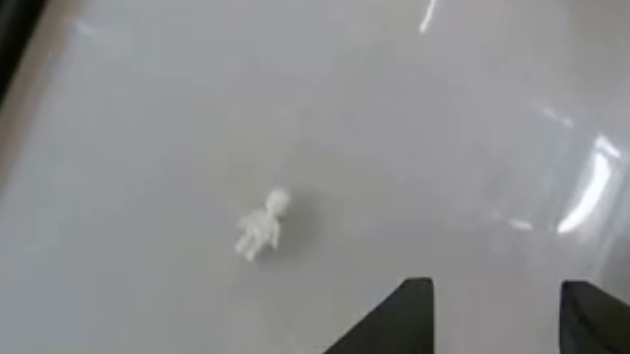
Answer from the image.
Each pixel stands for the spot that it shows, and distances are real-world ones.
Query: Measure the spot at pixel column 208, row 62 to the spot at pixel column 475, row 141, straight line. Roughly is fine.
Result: 13 centimeters
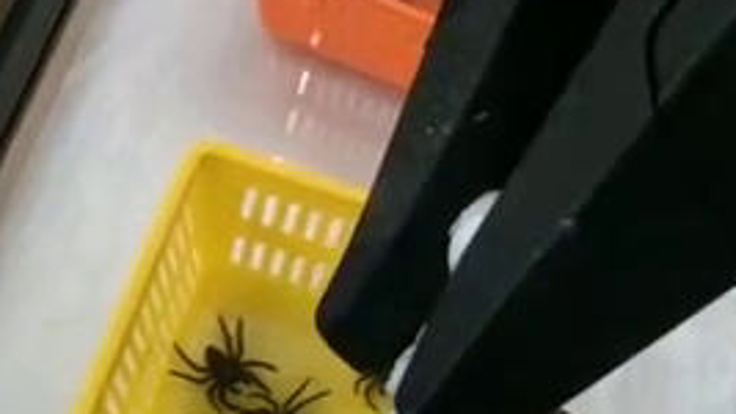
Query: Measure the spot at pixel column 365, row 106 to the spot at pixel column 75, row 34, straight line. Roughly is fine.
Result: 12 centimeters
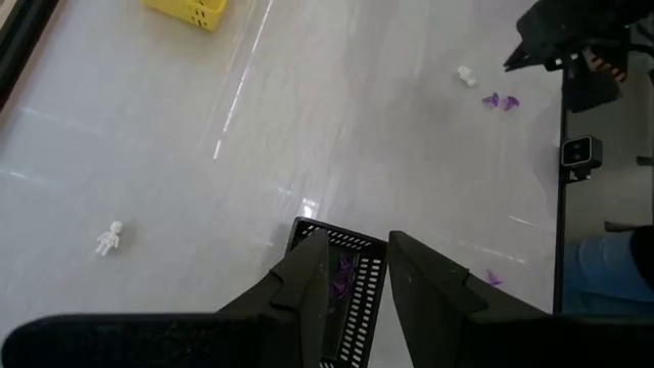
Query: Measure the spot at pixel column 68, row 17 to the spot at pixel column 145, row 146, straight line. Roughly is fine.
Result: 17 centimeters
